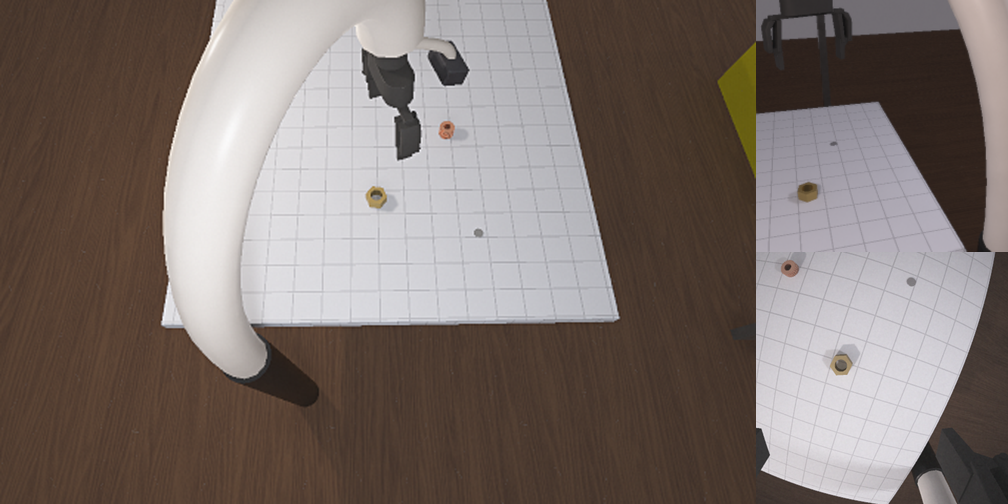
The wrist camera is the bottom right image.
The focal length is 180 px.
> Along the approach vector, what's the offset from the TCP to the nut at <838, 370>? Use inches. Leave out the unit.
10.5
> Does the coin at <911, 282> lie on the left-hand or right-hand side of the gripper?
right
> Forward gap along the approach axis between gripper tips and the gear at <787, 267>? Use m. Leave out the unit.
0.278
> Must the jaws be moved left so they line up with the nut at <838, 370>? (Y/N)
Y
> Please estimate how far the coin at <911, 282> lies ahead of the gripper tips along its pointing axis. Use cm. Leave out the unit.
28.5
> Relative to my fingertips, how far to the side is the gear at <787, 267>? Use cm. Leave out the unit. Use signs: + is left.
+14.8
